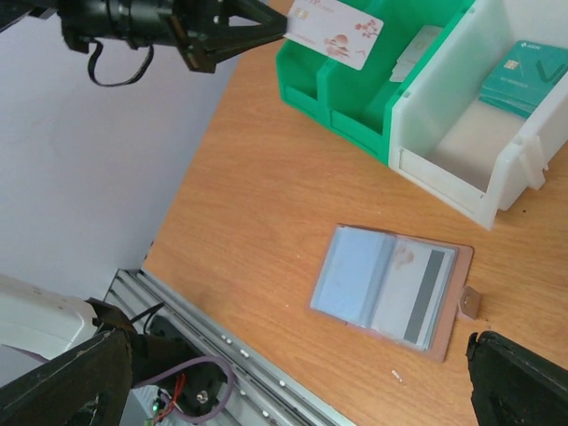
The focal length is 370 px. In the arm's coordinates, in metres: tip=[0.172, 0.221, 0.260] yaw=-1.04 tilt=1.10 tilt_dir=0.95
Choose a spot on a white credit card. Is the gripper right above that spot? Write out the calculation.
White credit card: pixel (413, 48)
Spot straight below the gripper: (512, 397)
Error right in the image ≈ -0.007 m
Error up in the image ≈ 0.371 m
Image right, in the arm's axes = (cos(yaw), sin(yaw)) = (cos(-1.04), sin(-1.04)) = (0.506, -0.862)
Image up, in the arm's axes = (-sin(yaw), cos(yaw)) = (0.862, 0.506)
Move = error right × image right + error up × image up = -0.007 × (0.506, -0.862) + 0.371 × (0.862, 0.506) = (0.316, 0.194) m
New position = tip + move = (0.172, 0.221) + (0.316, 0.194) = (0.488, 0.415) m
Length of the move = √(0.316² + 0.194²) = 0.371 m
Lined up (within 0.02 m)? 0.371 ≥ 0.02, so no
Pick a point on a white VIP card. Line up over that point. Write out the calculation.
White VIP card: pixel (332, 28)
Spot straight below the gripper: (512, 397)
Error right in the image ≈ -0.045 m
Error up in the image ≈ 0.303 m
Image right, in the arm's axes = (cos(yaw), sin(yaw)) = (cos(-1.04), sin(-1.04)) = (0.506, -0.862)
Image up, in the arm's axes = (-sin(yaw), cos(yaw)) = (0.862, 0.506)
Move = error right × image right + error up × image up = -0.045 × (0.506, -0.862) + 0.303 × (0.862, 0.506) = (0.238, 0.192) m
New position = tip + move = (0.172, 0.221) + (0.238, 0.192) = (0.410, 0.413) m
Length of the move = √(0.238² + 0.192²) = 0.306 m
Lined up before the move (within 0.02 m)? 0.306 ≥ 0.02, so no
